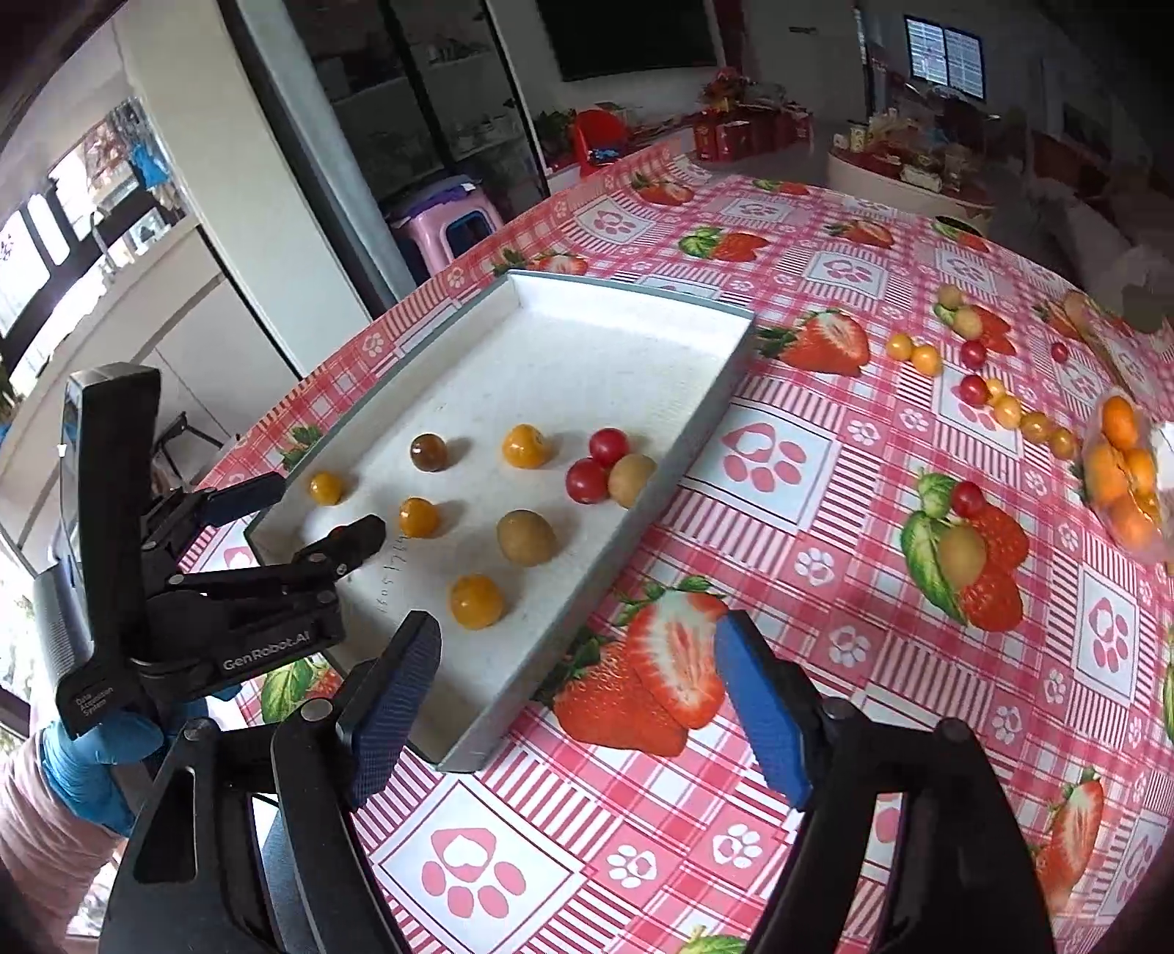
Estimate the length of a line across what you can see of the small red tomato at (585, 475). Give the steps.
Real size ≈ 2.2 cm
Opposite edges: (585, 458), (587, 503)
Size in pixels = √((587 − 585)² + (503 − 458)²) = 45 px
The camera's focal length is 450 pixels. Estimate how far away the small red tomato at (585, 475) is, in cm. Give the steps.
Depth = focal length × real size ÷ size in pixels = 450 × 2.2 ÷ 45 = 22.0 cm
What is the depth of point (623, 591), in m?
0.200
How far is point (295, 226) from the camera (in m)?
0.857
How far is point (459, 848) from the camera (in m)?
0.143
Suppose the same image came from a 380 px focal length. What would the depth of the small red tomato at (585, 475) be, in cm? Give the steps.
Depth = focal length × real size ÷ size in pixels = 380 × 2.2 ÷ 45 = 18.6 cm
